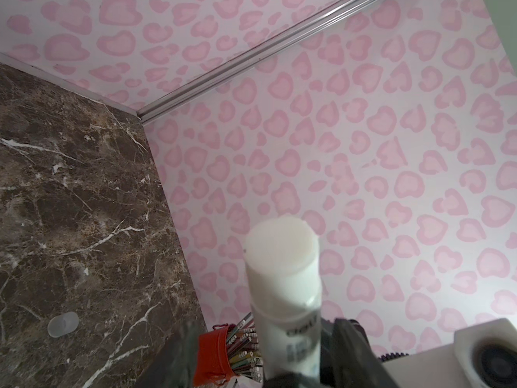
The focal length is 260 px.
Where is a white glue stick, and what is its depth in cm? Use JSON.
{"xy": [282, 251], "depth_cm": 7.8}
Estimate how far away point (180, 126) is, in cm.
79.0
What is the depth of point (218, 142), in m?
0.769
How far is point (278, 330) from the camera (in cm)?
8.4
